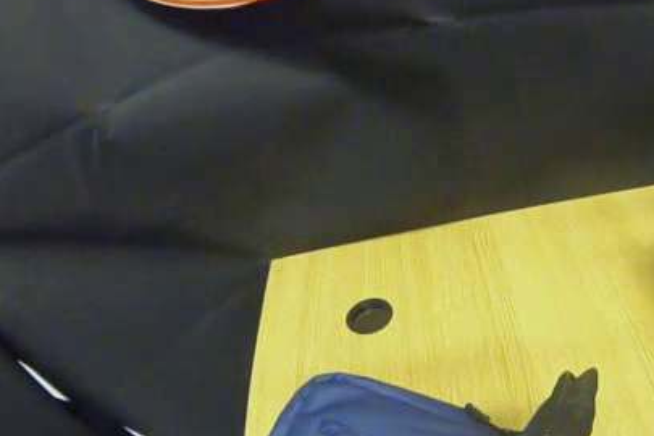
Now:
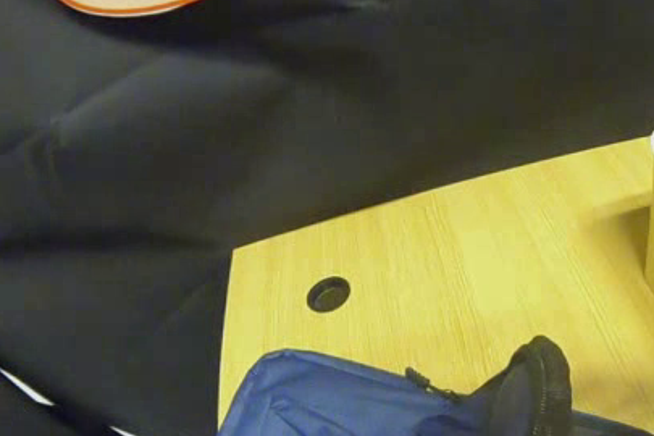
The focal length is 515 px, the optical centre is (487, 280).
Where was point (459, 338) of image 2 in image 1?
[503, 370]
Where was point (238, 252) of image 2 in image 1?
[277, 264]
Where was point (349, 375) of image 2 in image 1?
[404, 404]
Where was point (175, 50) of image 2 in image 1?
[237, 49]
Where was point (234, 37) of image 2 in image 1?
[300, 42]
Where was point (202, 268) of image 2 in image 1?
[239, 277]
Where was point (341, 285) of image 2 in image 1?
[383, 306]
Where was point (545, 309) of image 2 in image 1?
[591, 347]
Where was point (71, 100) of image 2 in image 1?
[122, 92]
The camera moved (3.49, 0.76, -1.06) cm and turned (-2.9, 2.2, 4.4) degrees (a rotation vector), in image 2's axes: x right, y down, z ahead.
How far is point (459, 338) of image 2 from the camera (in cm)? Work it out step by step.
In image 1: (503, 370)
Lens distortion: too large to triangulate
Depth by eye ~ 54.6 cm
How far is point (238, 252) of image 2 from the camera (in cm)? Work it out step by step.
In image 1: (277, 264)
Lens distortion: too large to triangulate
Depth by eye ~ 68.4 cm
